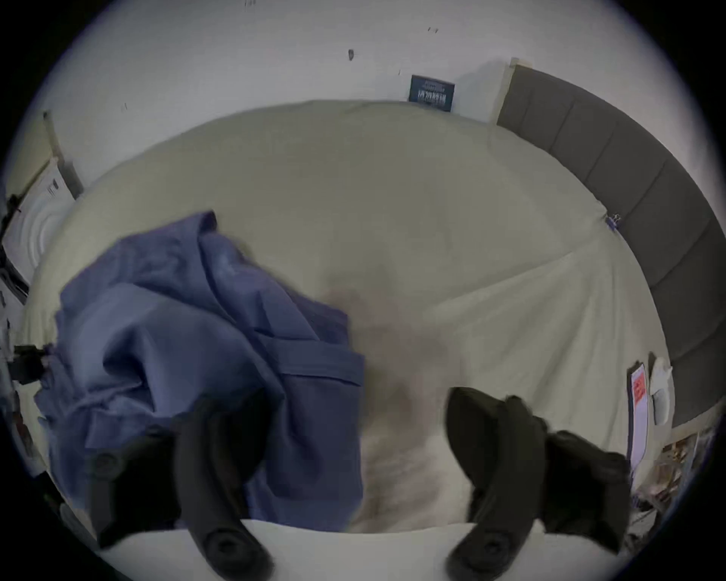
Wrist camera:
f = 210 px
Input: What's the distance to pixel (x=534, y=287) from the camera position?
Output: About 13.7 centimetres from the camera.
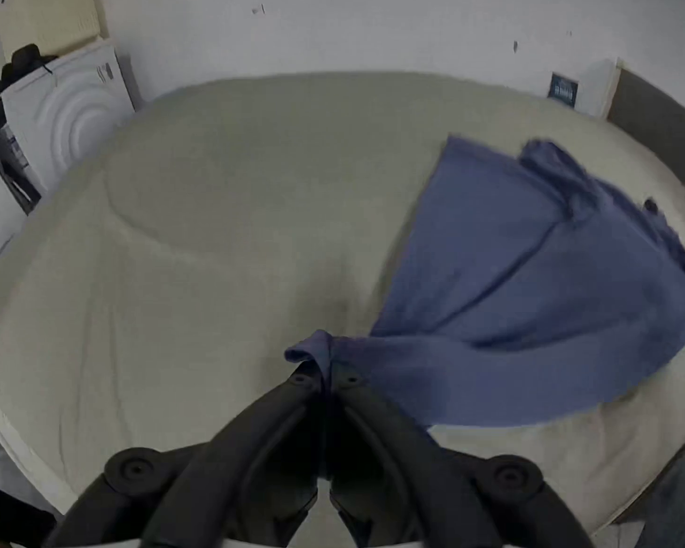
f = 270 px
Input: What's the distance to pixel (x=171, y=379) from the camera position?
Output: About 16.9 centimetres from the camera.
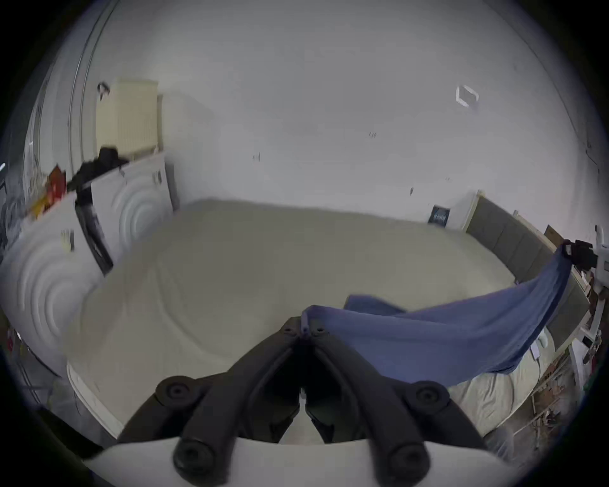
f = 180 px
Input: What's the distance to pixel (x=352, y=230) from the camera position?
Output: About 83.9 centimetres from the camera.
